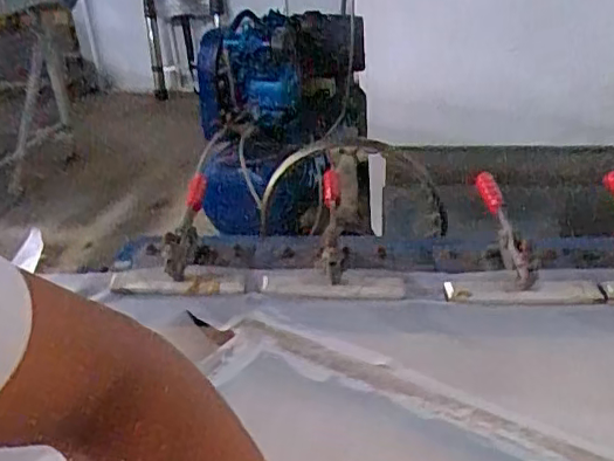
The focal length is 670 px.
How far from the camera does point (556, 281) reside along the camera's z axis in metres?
0.66

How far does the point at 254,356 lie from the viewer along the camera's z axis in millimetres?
625

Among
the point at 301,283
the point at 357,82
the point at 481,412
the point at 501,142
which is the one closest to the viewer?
the point at 481,412

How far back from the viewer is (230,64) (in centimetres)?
198.6

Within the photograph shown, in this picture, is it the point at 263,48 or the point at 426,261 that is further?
the point at 263,48

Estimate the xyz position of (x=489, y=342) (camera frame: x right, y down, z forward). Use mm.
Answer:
(172, 105, 625)

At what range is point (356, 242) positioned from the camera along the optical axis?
0.81 metres

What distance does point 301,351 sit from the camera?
2.024 feet

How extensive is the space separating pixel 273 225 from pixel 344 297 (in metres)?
0.38

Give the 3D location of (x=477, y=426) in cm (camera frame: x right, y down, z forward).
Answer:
(13.4, 15.4, 52.2)

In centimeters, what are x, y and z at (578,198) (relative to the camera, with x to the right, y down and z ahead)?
(59.1, -7.0, 143.9)

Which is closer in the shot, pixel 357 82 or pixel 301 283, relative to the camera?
pixel 301 283

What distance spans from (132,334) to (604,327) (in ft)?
1.58

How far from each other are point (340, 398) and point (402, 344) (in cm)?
8.9

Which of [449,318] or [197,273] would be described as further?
[197,273]

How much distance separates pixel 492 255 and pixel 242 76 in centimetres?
139.4

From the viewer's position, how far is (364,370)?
0.59m

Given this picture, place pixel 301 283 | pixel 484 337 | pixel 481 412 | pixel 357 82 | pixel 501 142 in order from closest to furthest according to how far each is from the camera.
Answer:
pixel 481 412, pixel 484 337, pixel 301 283, pixel 501 142, pixel 357 82

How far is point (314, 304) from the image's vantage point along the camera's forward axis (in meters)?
0.68

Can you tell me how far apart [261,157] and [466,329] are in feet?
4.25

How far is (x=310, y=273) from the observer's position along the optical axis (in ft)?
2.38

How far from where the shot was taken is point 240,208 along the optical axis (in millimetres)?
1955

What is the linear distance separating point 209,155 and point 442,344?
1512 mm
